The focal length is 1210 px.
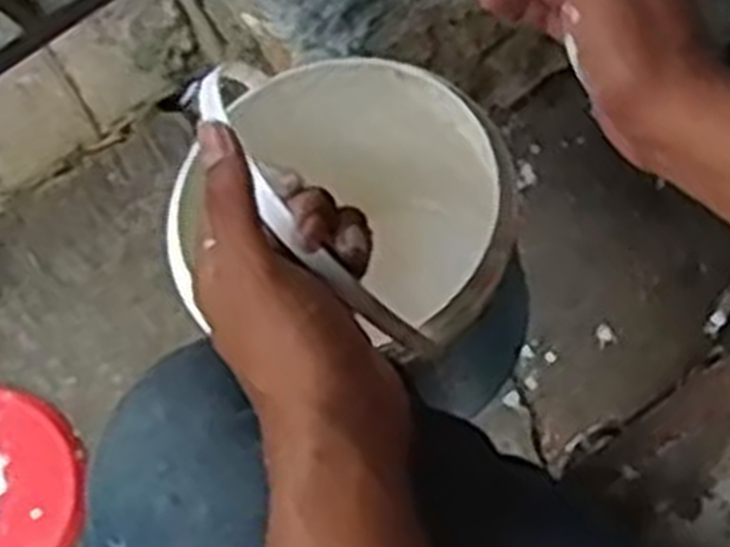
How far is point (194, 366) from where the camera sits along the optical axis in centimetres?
55.0

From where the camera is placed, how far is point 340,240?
21.32 inches

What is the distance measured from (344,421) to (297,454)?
20 mm

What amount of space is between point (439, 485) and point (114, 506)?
139 mm

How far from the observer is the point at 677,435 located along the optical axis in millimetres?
573

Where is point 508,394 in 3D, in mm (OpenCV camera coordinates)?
(132, 111, 1114)

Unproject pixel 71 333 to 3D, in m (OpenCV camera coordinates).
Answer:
(-0.268, 0.054, 1.209)

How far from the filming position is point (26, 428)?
118.3 cm

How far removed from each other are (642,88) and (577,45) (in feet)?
0.110

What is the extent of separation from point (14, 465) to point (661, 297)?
23.85 inches

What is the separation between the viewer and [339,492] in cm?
45.6

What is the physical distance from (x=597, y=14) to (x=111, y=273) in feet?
2.668

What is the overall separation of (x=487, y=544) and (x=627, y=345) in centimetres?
64.7

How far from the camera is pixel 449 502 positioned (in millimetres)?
498

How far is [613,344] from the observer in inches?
43.71

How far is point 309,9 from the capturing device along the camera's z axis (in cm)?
79.6

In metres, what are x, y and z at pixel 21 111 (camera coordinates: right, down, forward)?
(-0.330, -0.162, 1.259)

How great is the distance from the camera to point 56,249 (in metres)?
1.227
